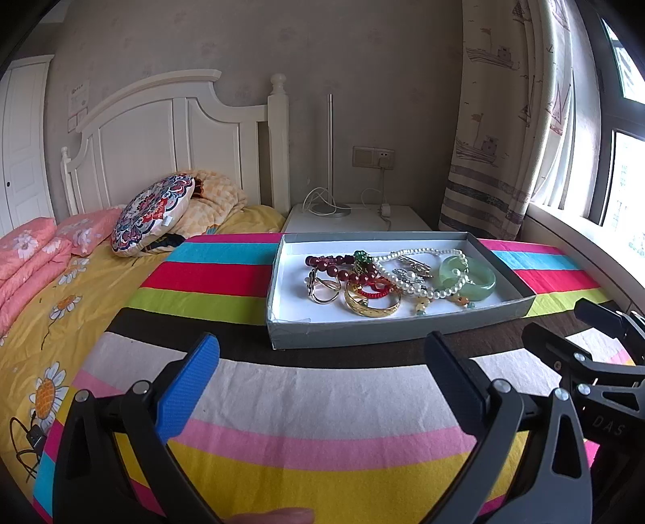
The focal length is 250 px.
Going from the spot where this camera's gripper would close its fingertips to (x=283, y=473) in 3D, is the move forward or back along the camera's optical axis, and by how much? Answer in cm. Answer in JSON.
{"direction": "back", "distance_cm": 1.9}

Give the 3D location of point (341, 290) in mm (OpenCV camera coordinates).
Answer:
(22, 28, 271)

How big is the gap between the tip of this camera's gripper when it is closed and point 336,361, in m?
0.08

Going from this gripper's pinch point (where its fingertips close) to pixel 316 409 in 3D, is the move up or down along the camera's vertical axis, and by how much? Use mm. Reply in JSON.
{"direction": "down", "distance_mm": 68}

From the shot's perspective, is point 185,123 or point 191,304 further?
point 185,123

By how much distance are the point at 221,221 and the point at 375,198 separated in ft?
2.11

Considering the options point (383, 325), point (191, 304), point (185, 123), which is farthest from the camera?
point (185, 123)

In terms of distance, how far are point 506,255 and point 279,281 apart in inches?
15.12

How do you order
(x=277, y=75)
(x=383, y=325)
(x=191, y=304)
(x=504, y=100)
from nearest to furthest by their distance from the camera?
(x=383, y=325)
(x=191, y=304)
(x=504, y=100)
(x=277, y=75)

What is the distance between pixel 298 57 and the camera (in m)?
0.74

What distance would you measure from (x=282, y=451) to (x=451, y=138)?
1174 mm

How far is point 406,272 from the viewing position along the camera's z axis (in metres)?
0.28

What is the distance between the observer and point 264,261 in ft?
1.10

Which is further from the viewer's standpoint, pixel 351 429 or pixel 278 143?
pixel 278 143

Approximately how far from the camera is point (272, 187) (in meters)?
0.97

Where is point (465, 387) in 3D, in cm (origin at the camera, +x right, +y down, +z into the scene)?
(4.8, 4.1, 6.6)

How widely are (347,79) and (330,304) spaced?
0.95 m

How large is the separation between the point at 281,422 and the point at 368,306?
0.480ft

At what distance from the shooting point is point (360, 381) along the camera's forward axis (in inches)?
6.94

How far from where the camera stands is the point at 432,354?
9.4 centimetres

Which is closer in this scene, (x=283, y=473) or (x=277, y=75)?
(x=283, y=473)

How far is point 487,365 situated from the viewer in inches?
6.88

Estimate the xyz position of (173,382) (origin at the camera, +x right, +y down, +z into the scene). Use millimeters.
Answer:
(-48, 38, 64)

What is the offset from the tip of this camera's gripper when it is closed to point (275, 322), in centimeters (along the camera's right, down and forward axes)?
(-3.5, 1.0, 5.7)

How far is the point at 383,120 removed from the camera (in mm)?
874

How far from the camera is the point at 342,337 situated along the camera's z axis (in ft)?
0.65

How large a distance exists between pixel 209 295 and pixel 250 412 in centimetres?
15.8
